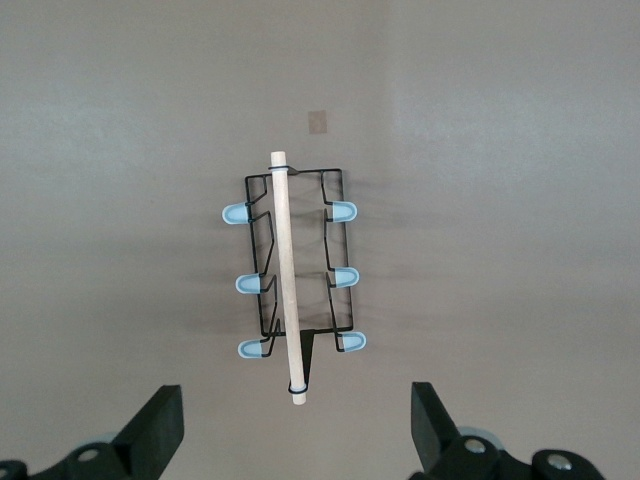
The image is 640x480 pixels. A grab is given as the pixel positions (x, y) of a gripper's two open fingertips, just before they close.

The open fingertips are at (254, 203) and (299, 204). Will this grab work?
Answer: No

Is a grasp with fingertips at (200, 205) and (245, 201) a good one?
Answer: No

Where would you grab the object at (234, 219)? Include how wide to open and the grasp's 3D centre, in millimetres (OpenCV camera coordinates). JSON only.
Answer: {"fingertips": [[241, 192], [243, 230]], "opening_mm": 41, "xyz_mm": [-86, -35, 415]}

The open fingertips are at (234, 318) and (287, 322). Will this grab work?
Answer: No

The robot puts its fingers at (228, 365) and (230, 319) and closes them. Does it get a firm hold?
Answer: No

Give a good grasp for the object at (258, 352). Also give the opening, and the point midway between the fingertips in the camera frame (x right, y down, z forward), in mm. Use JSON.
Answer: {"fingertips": [[235, 339], [271, 347]], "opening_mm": 51, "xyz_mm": [-96, 137, 535]}

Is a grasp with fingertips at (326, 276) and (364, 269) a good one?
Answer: Yes

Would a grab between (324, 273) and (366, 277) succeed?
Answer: Yes

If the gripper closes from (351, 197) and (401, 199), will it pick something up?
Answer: No

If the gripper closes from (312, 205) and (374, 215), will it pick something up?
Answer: Yes

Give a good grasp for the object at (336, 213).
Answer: [[343, 192], [343, 227]]

